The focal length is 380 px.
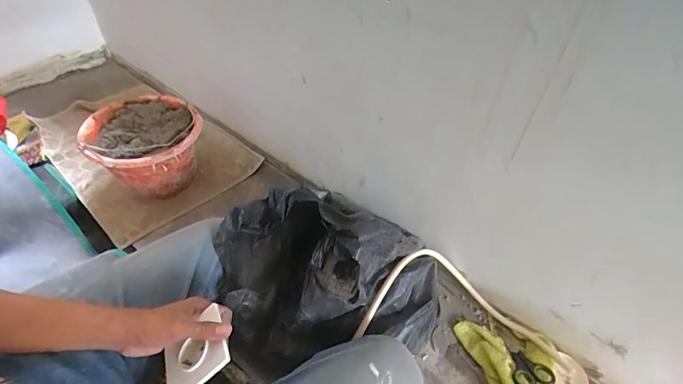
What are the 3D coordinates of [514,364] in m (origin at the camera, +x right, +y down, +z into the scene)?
(0.283, 0.281, 0.615)

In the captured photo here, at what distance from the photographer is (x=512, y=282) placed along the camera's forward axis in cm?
67.3

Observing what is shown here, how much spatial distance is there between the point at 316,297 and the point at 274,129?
54.6 cm

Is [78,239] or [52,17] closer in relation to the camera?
[78,239]

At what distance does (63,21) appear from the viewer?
1157 millimetres

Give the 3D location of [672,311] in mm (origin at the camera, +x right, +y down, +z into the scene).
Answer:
(451, 163, 513)

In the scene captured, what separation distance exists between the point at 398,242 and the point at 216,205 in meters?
0.514

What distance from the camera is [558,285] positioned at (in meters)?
0.610

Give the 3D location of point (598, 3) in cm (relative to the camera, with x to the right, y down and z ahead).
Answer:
(25.1, -18.4, 36.8)

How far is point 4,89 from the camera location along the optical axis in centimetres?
111.1

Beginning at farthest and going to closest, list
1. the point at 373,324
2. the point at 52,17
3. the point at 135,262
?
the point at 52,17, the point at 373,324, the point at 135,262

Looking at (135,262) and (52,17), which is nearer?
(135,262)

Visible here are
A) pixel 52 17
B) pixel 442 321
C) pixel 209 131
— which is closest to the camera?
pixel 442 321

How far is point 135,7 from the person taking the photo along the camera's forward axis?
1094mm

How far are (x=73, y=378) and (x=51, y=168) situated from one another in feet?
2.336

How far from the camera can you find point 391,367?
465 millimetres

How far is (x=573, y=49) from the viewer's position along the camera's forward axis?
41.1cm

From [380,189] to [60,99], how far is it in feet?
4.235

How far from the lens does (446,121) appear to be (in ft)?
1.798

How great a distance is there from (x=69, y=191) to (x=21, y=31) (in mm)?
622

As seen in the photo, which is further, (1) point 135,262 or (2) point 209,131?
(2) point 209,131

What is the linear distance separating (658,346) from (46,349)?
77.6 centimetres

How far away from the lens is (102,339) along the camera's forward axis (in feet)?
1.399
